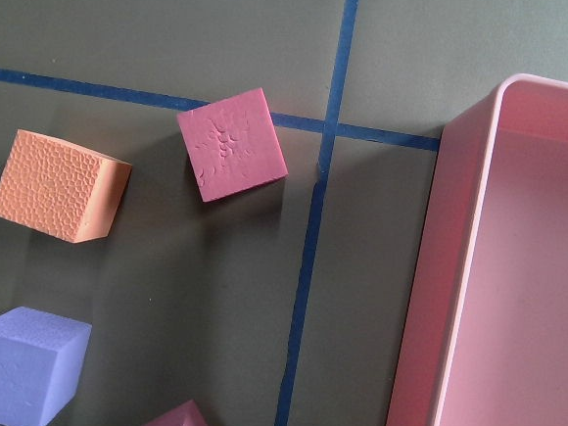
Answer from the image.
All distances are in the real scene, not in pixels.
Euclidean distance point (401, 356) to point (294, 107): 21.4 centimetres
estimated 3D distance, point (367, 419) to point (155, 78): 32.0 centimetres
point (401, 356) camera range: 36.0 centimetres
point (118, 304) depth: 36.0 centimetres
